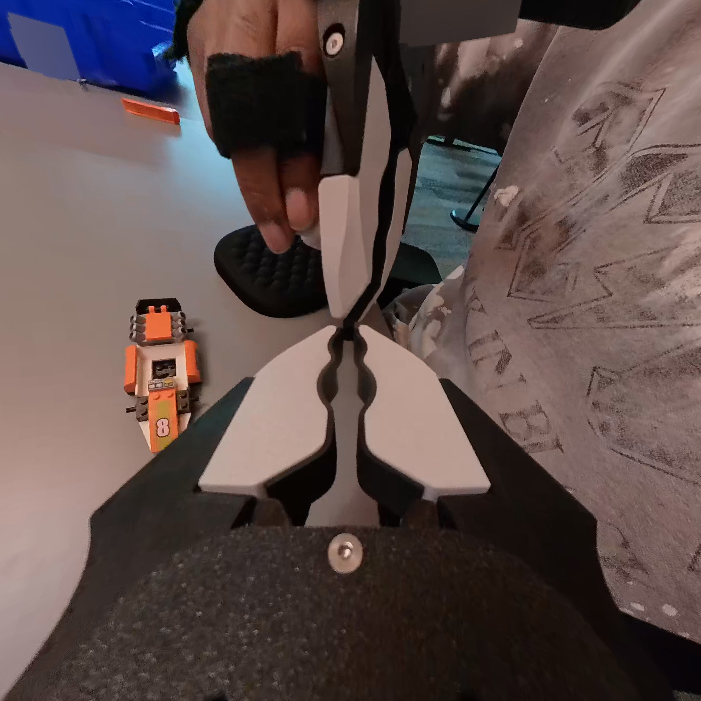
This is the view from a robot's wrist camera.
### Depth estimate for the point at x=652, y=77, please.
0.187 m

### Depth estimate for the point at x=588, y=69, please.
0.219 m

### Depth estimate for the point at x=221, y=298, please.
0.286 m

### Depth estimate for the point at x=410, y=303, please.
0.394 m

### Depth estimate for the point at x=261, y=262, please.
0.302 m

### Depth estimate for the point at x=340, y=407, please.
0.254 m

